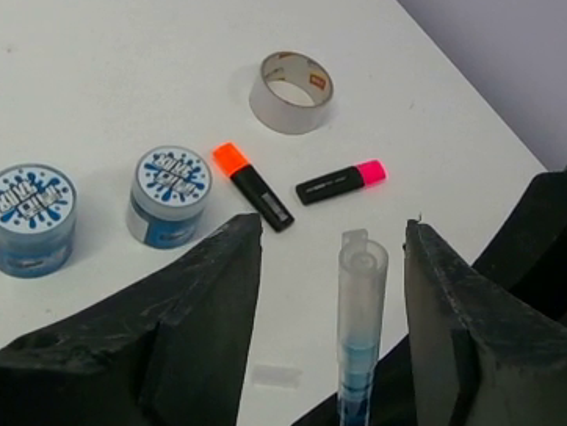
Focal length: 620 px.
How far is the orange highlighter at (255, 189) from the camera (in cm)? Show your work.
Real size ≈ 10.7 cm
Endpoints: (219, 147), (288, 226)
Apparent size = sqrt((288 - 219)^2 + (226 - 147)^2) = 105 px
Distance = focal length * real size / apparent size = 620 * 10.7 / 105 = 63.2 cm
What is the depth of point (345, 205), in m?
0.651
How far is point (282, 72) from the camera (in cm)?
70.6
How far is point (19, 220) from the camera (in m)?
0.440
